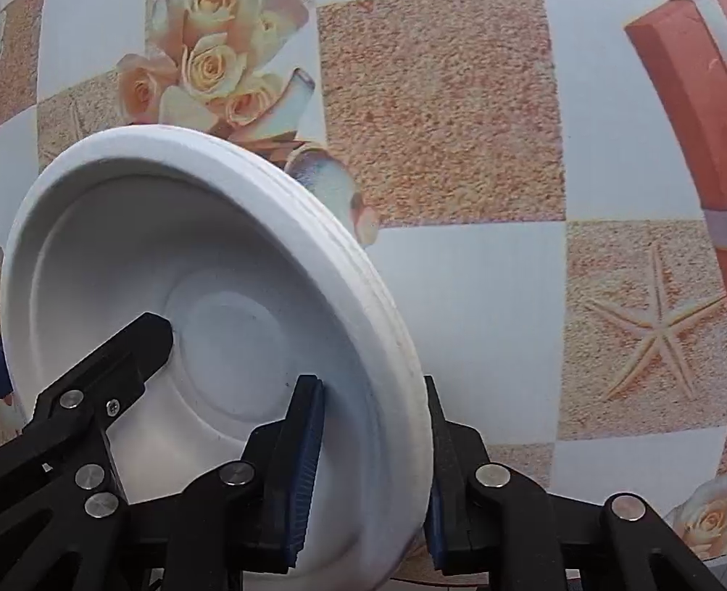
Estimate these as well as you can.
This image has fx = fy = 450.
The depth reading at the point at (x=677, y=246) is 103mm.
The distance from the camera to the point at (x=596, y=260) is 111mm.
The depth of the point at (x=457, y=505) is 74mm.
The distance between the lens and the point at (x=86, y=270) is 112mm.
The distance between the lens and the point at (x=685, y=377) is 111mm.
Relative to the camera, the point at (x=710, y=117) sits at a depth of 91mm.
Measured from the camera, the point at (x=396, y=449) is 75mm away.
